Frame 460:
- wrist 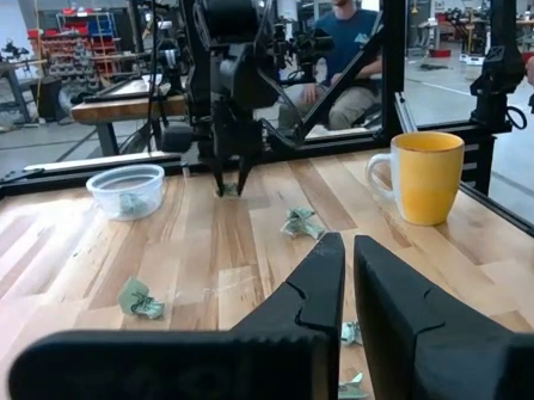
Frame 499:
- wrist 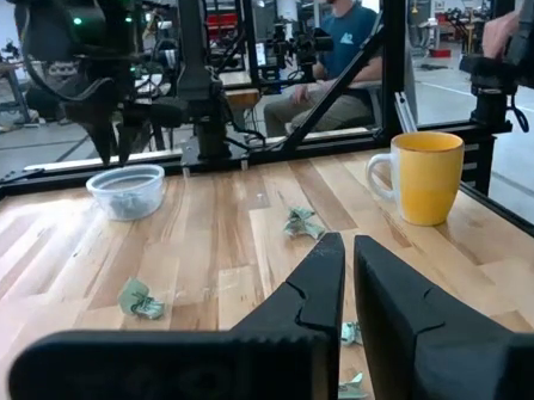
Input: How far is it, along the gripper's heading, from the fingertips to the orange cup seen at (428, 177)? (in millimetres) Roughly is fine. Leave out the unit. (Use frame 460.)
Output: 337
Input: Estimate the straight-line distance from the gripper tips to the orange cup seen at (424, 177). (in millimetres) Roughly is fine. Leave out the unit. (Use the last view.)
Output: 367
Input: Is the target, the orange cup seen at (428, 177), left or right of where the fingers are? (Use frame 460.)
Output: right
